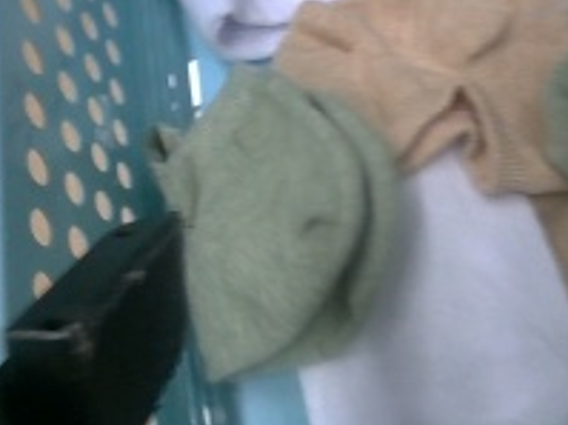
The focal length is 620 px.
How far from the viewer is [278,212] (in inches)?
6.50

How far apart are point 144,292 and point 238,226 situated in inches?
3.47

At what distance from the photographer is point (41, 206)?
0.149m

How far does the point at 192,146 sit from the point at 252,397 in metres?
0.078

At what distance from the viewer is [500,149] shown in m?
0.174

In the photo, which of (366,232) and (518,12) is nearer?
(366,232)

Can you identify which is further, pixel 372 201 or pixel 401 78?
pixel 401 78

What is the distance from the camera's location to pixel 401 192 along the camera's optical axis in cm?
17.9

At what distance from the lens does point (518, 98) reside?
0.186 metres

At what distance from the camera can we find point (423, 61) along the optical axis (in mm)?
195

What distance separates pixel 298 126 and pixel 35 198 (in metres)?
0.067

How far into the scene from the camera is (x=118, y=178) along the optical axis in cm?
19.2

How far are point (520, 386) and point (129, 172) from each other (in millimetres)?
134

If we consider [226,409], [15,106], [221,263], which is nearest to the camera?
[15,106]

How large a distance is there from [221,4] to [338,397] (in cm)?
13.3

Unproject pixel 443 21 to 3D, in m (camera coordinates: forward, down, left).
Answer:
(0.192, -0.060, -0.050)

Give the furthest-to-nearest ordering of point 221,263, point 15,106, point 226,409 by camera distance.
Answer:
point 226,409
point 221,263
point 15,106

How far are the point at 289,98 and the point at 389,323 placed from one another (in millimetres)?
67

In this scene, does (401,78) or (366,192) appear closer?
(366,192)

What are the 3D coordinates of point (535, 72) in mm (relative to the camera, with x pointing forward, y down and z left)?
(186, -43, -78)

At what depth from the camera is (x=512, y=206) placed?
0.178 metres

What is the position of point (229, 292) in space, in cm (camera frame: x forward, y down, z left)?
(16.8, 2.1, 1.4)

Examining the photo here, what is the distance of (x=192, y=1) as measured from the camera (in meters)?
0.218
